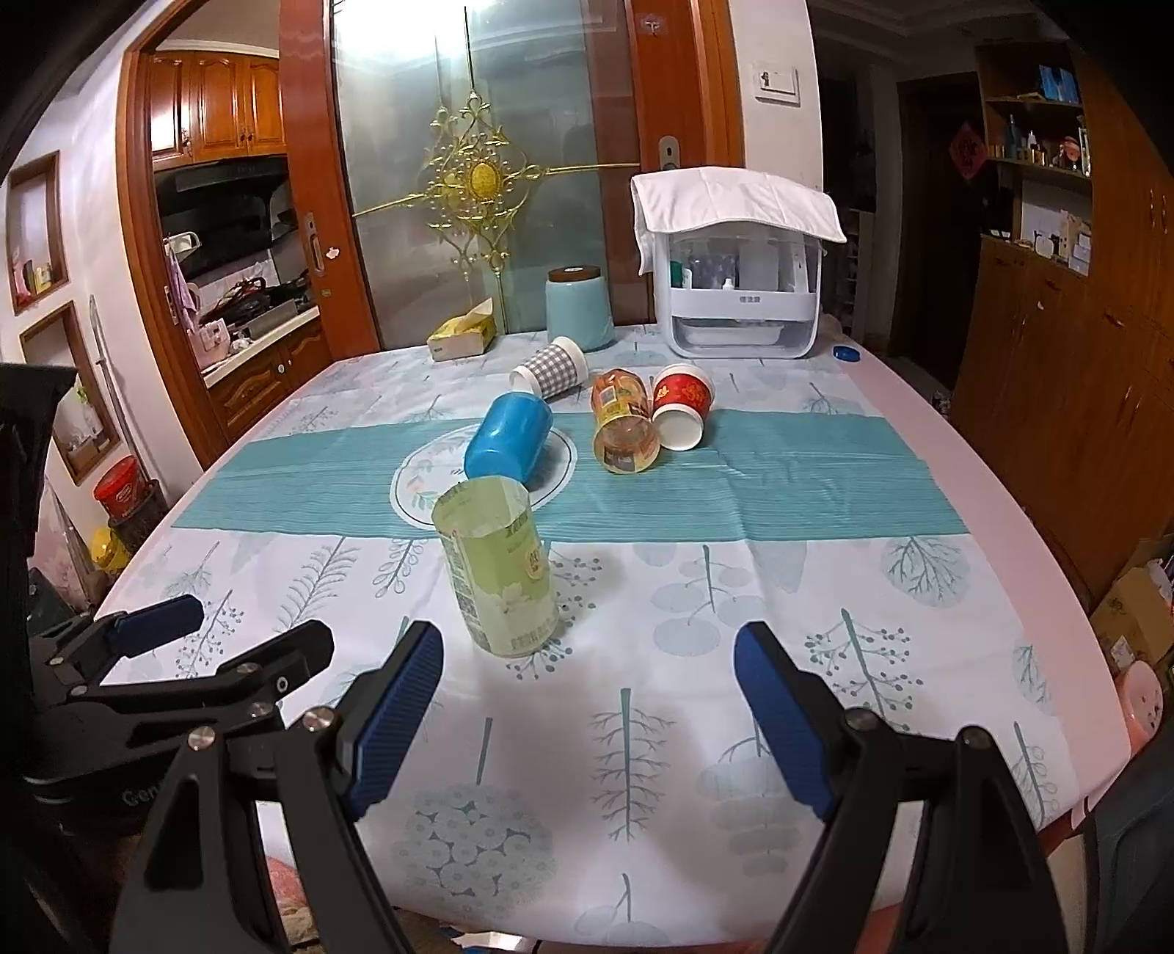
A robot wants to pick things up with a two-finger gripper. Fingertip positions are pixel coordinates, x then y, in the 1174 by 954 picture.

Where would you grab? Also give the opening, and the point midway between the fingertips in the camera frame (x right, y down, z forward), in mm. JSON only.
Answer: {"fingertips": [[429, 564], [555, 526]], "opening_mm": 78, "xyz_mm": [-56, 24, 257]}

